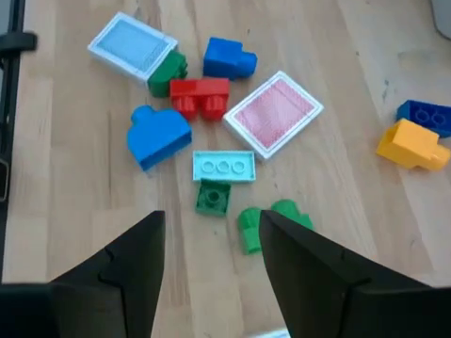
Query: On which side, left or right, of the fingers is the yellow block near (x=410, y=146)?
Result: Right.
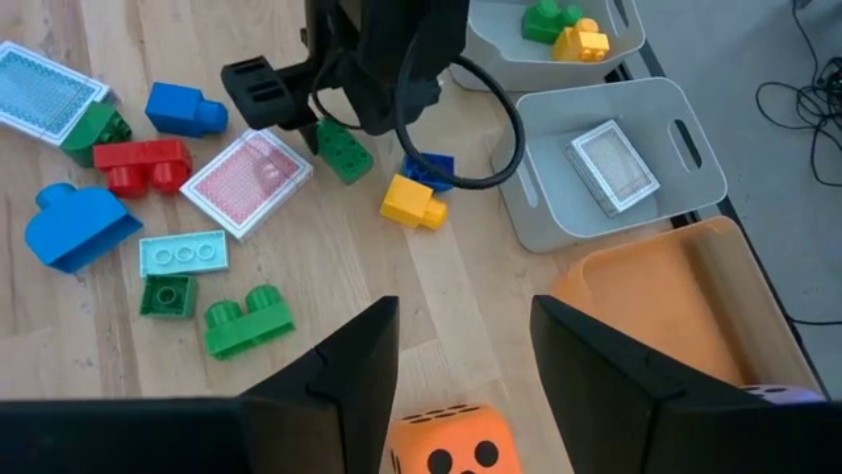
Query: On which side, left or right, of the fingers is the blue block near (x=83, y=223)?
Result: Left.
